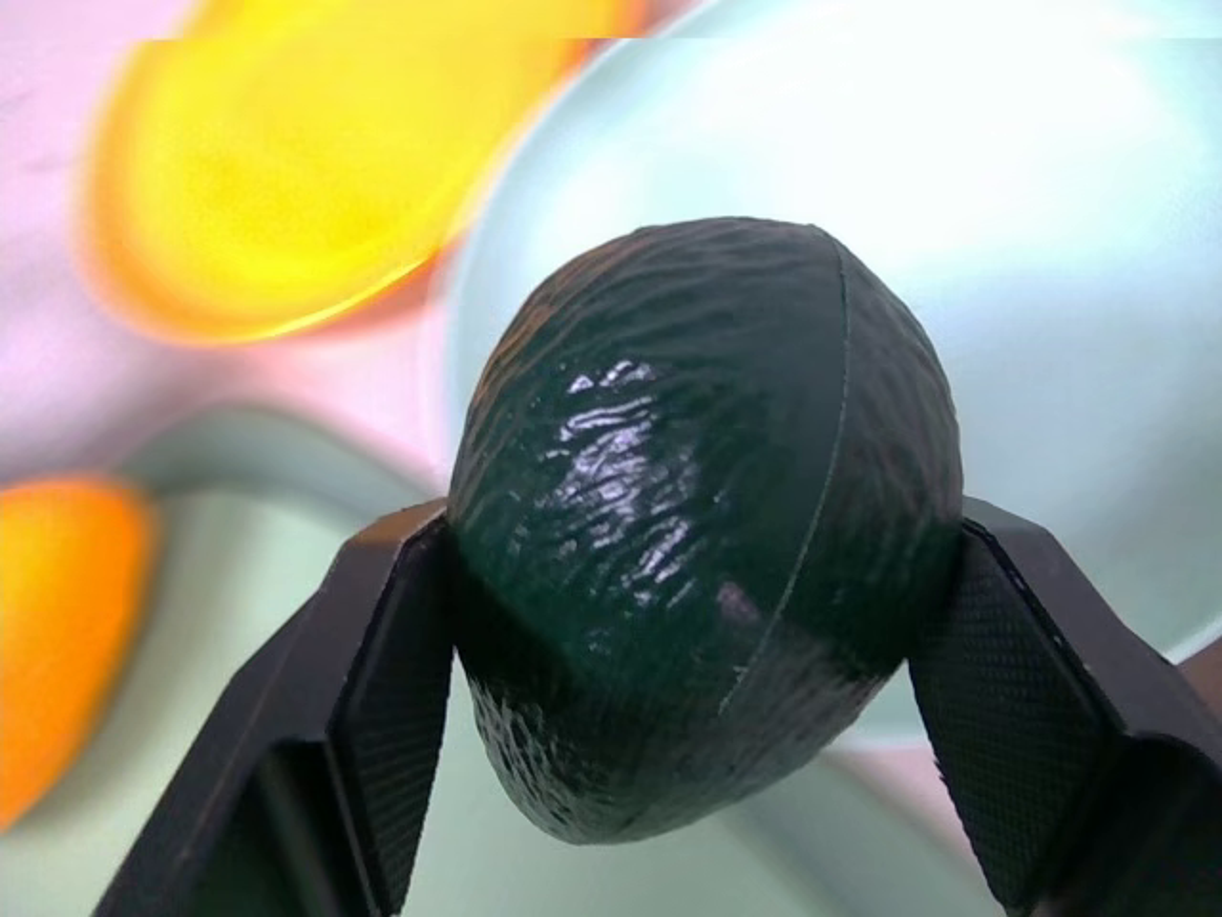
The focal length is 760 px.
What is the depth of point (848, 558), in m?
0.070
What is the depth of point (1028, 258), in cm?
16.8
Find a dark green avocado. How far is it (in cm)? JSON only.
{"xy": [707, 491], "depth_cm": 6.8}
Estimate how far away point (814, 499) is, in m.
0.068
